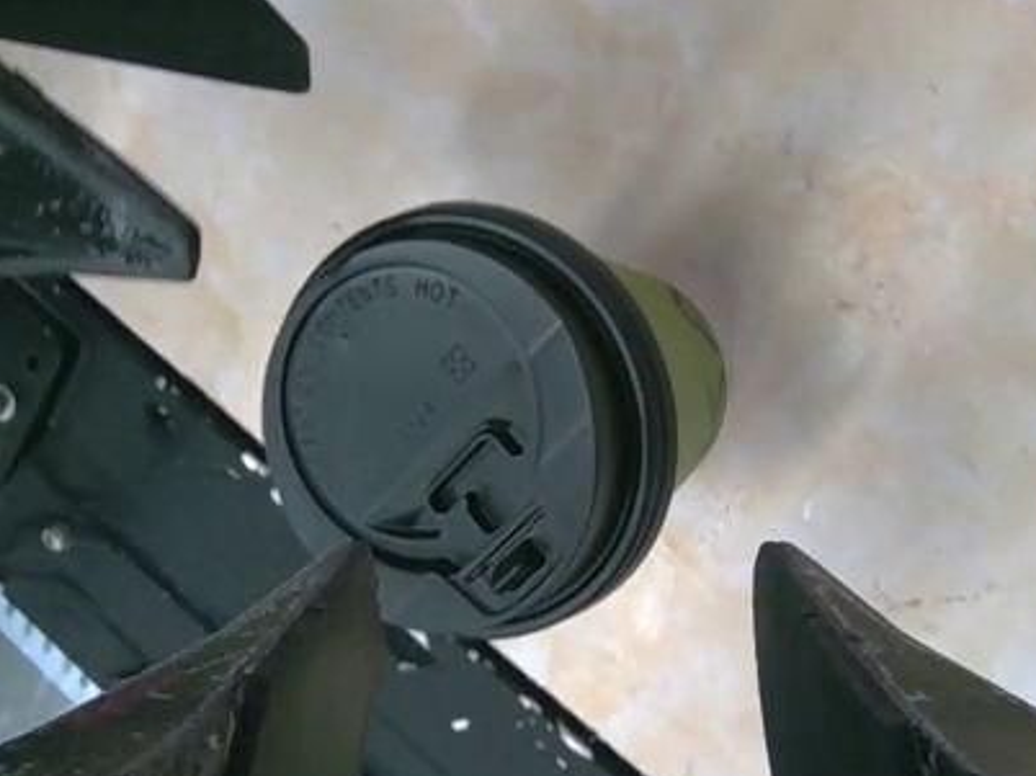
I'm curious how wide the black lid at (470, 390) is. Tell me briefly.
Answer:
About 82 mm, judging by the image.
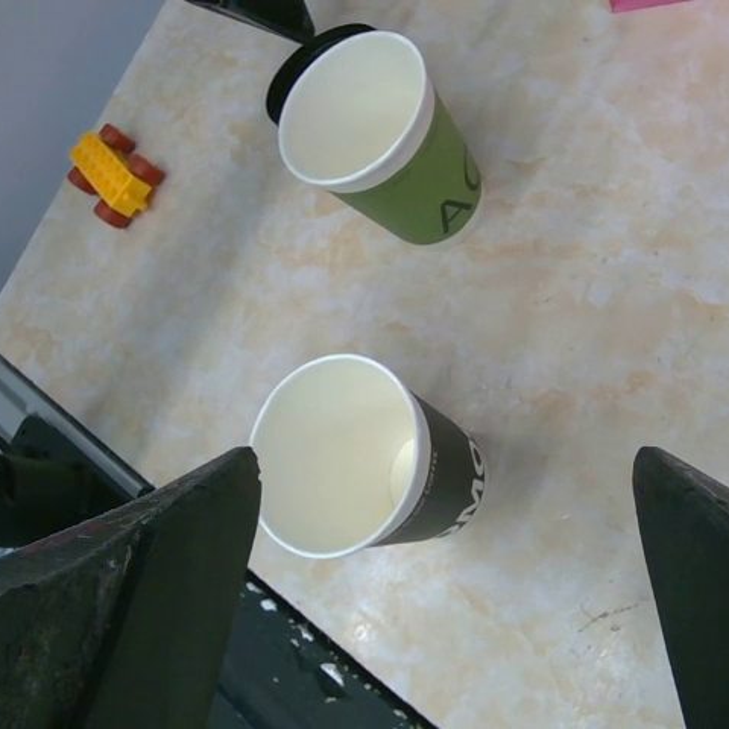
I'm curious how wide the green cup is. Tell me briefly.
Answer:
About 81 mm, judging by the image.
